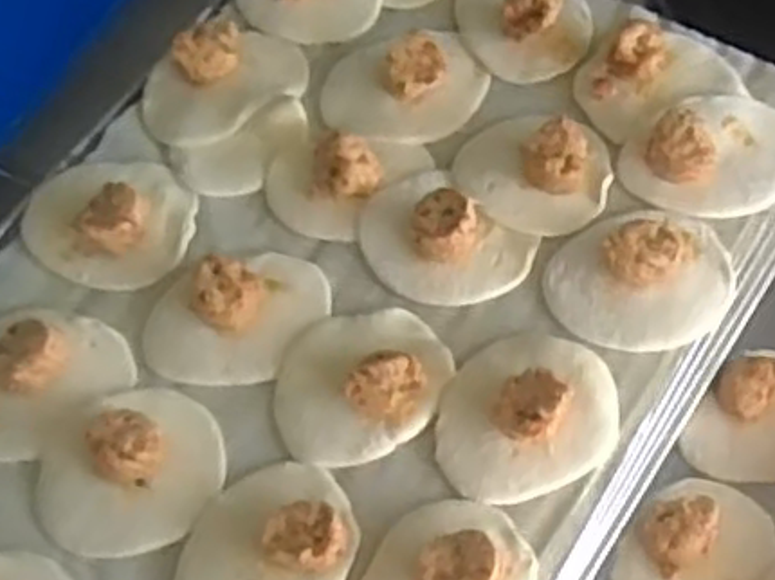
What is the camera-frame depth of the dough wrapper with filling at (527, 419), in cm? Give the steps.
Edge pixels: (434, 422), (620, 422)
Physical size across the view ≈ 10.1 cm
Size in the image = 620 - 434 = 186 px
Focal length ≈ 1140 px
Distance from the camera = focal length · physical size / size in the image = 1140 · 10.1 / 186 = 61.9 cm
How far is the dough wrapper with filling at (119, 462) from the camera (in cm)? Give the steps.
Edge pixels: (37, 475), (226, 475)
Physical size across the view ≈ 10.3 cm
Size in the image = 226 - 37 = 189 px
Distance from the camera = focal length · physical size / size in the image = 1140 · 10.3 / 189 = 62.1 cm
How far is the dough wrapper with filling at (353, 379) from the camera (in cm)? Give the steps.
Edge pixels: (275, 377), (452, 377)
Physical size across the view ≈ 9.9 cm
Size in the image = 452 - 275 = 177 px
Distance from the camera = focal length · physical size / size in the image = 1140 · 9.9 / 177 = 63.8 cm
